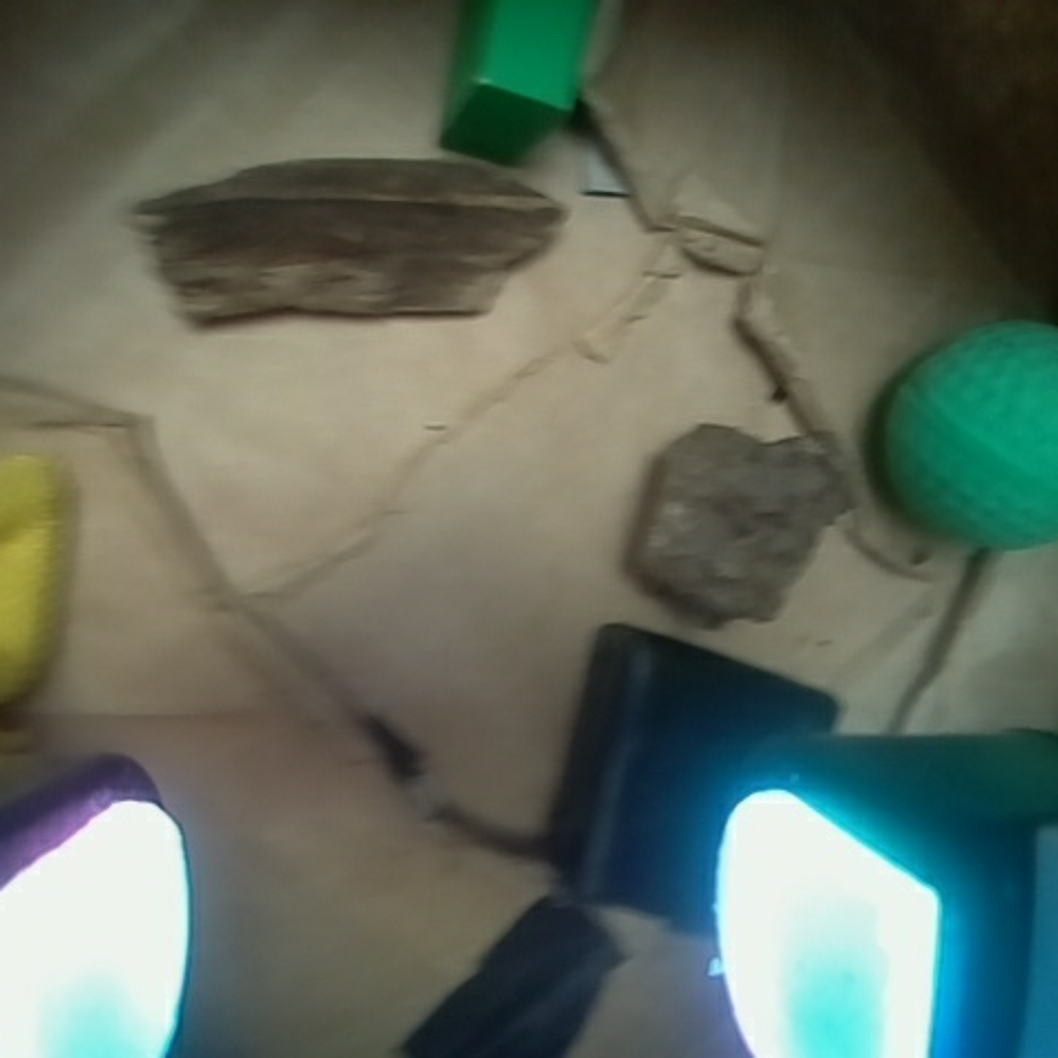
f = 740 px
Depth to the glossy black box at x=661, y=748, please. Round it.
12 centimeters
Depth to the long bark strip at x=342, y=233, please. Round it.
12 centimeters
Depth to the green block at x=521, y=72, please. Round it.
10 centimeters
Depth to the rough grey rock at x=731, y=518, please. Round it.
12 centimeters
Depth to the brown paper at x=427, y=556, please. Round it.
14 centimeters
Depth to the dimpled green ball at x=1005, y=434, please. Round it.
11 centimeters
